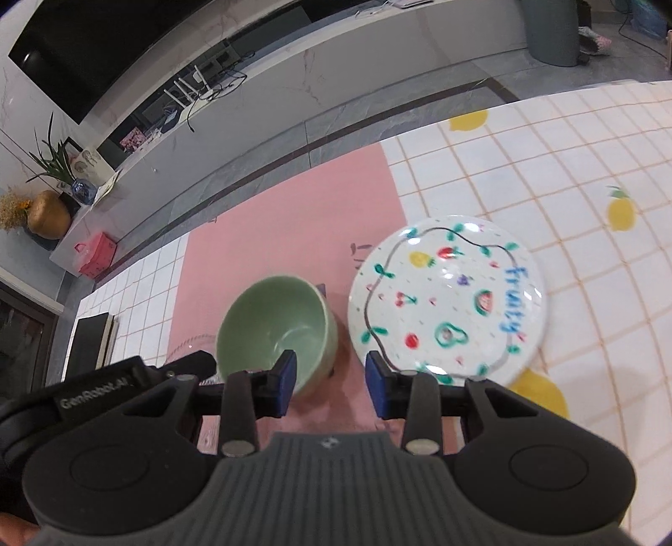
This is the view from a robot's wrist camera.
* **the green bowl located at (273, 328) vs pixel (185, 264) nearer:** The green bowl located at (273, 328).
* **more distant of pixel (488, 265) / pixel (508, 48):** Pixel (508, 48).
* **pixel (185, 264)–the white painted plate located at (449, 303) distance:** 33.9 cm.
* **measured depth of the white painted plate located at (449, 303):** 21.5 cm.
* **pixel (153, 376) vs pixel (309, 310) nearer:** Pixel (153, 376).
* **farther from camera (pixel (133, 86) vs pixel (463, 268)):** Pixel (133, 86).
